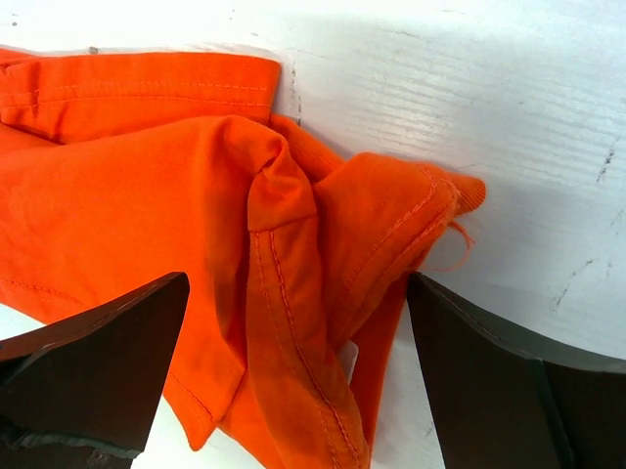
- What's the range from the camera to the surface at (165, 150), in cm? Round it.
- 15 centimetres
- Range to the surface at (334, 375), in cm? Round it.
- 13 centimetres
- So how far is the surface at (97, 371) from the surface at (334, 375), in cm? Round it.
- 7 centimetres
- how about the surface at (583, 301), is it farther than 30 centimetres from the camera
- Nope
